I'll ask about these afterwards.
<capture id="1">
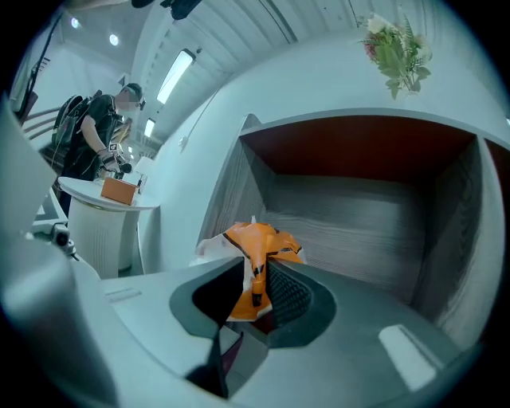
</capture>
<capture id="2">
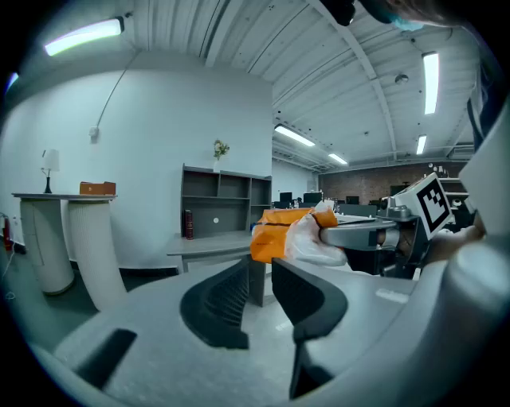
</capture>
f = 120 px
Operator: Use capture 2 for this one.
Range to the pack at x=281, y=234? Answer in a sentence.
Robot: Measured from the camera, the pack at x=281, y=234 is 0.175 metres away.
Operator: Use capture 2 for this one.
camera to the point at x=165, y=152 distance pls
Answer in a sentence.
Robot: The range from the camera to the point at x=165, y=152 is 0.884 metres.
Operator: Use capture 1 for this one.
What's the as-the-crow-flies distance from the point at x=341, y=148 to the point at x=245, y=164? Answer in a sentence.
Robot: Between the point at x=341, y=148 and the point at x=245, y=164, the distance is 0.143 metres.
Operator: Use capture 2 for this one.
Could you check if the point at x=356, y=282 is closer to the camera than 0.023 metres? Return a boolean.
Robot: False
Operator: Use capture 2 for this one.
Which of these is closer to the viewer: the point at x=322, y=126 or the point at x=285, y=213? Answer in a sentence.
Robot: Between the point at x=285, y=213 and the point at x=322, y=126, the nearer to the camera turns out to be the point at x=285, y=213.
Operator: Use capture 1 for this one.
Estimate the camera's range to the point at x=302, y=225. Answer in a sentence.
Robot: As far as I can tell, the point at x=302, y=225 is 0.205 metres from the camera.
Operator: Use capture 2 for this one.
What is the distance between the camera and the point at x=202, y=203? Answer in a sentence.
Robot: The camera is separated from the point at x=202, y=203 by 1.067 metres.
